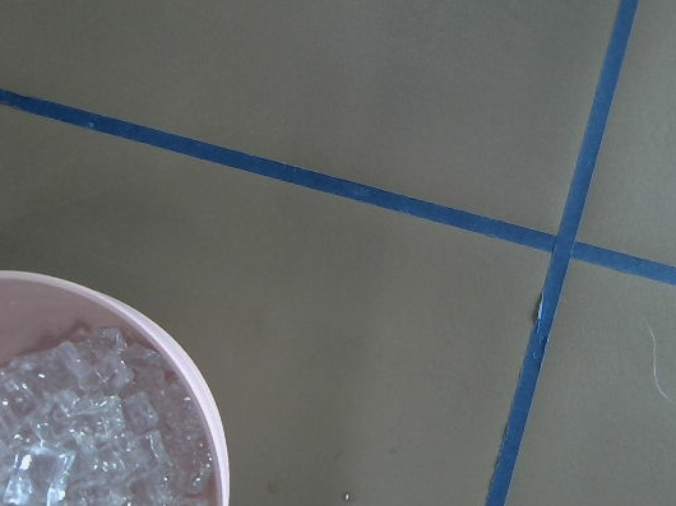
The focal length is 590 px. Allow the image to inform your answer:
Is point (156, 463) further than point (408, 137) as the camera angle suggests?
No

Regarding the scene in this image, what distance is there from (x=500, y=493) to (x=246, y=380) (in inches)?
6.29

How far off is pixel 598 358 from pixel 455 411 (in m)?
0.087

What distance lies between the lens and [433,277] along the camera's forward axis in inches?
13.53

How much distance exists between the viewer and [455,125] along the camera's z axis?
0.343 metres

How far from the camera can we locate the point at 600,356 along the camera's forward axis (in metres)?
0.338

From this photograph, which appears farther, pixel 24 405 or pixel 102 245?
pixel 102 245

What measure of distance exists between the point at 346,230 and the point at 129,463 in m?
0.170

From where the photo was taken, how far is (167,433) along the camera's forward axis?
31.4cm

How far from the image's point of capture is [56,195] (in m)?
0.359

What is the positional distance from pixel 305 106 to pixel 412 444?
0.208 meters

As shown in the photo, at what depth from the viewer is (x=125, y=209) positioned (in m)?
0.356

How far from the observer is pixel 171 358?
10.11 inches

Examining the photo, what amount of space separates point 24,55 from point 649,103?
1.232ft

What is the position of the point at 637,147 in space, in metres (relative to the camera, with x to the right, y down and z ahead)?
(0.173, -0.061, 0.337)

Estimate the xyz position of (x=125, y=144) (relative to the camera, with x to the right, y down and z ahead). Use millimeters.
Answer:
(-128, -66, 356)

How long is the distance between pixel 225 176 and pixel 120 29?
112 mm

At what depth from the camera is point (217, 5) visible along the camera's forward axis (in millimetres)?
353

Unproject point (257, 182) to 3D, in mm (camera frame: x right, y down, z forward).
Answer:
(-48, -42, 351)

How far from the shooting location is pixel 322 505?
347mm

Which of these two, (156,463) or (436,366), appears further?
(436,366)
